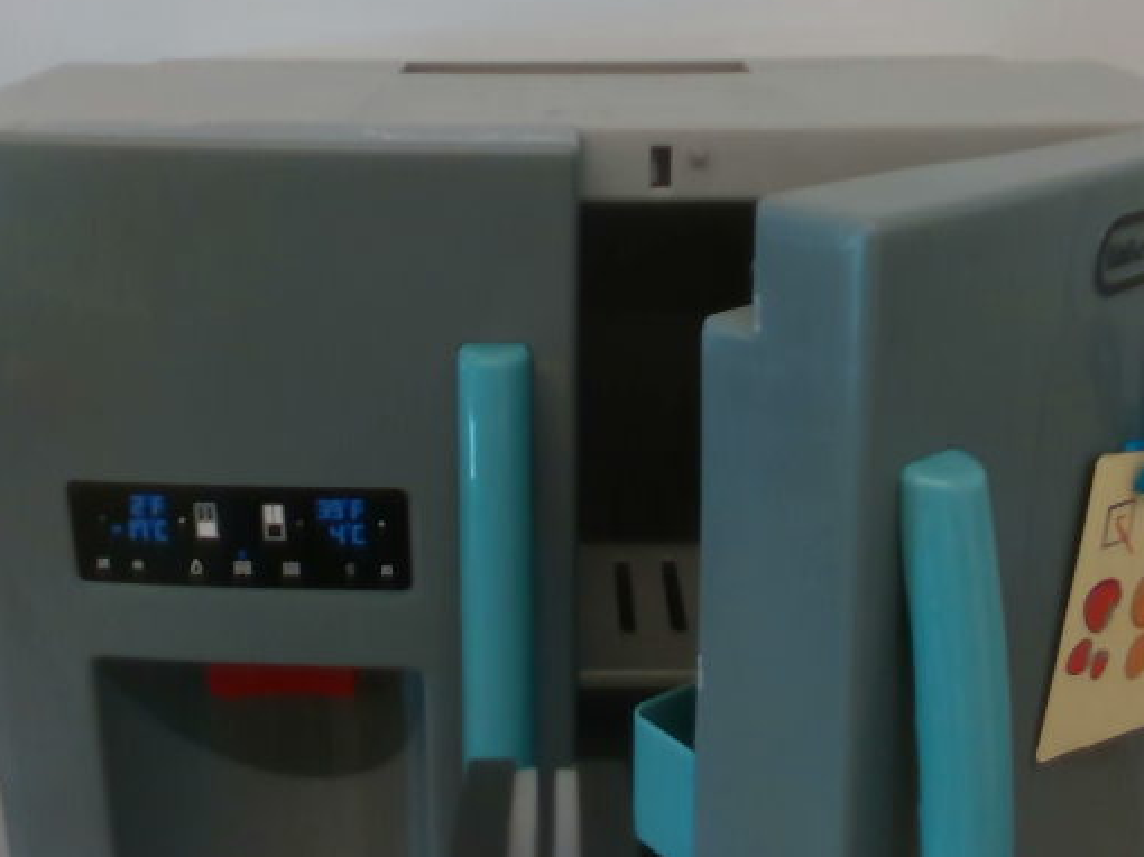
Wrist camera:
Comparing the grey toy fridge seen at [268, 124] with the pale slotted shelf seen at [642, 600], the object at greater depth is the pale slotted shelf.
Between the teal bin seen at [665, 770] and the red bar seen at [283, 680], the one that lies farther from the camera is the red bar.
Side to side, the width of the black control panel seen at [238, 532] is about one inch.
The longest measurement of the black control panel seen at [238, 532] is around three inches.
